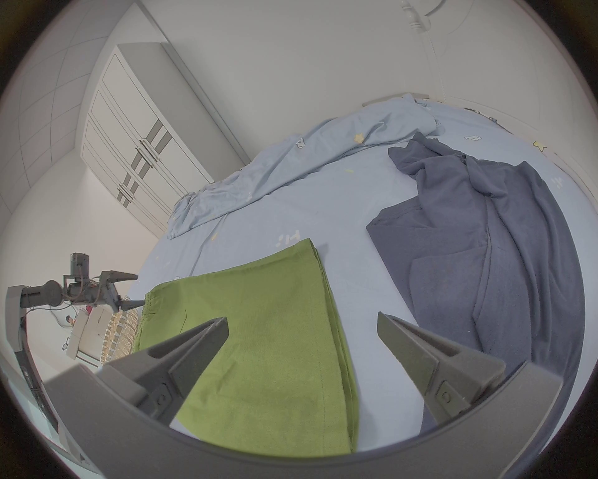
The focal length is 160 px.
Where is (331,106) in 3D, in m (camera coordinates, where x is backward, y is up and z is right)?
(-1.055, 1.070, 0.268)

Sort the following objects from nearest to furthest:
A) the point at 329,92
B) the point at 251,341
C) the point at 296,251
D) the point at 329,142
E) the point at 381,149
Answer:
the point at 251,341 → the point at 296,251 → the point at 381,149 → the point at 329,142 → the point at 329,92

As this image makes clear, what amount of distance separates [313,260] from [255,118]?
58.79 inches

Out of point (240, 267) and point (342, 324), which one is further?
point (240, 267)

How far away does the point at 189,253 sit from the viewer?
0.506 m

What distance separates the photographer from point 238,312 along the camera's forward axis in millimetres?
230

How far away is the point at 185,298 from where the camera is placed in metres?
0.314

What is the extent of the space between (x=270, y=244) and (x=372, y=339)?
0.787 feet

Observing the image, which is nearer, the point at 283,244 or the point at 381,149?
the point at 283,244

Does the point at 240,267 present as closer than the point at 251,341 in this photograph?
No

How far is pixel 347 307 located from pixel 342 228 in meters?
0.128

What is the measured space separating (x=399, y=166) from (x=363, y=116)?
28.6cm

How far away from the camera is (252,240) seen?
0.360 metres

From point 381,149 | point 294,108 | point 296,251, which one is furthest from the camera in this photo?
point 294,108

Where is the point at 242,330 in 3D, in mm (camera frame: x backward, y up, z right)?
(-205, -130, -80)

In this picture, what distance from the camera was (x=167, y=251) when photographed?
68.8 cm

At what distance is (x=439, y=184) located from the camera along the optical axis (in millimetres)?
190

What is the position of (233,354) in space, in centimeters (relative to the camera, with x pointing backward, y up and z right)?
(-18.4, -15.8, -9.0)

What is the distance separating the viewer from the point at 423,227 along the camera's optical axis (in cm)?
18.0

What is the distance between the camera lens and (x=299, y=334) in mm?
171

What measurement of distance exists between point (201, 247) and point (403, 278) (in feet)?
1.737

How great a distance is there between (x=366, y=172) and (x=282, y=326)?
1.144 feet

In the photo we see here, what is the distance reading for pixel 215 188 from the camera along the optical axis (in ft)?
2.171
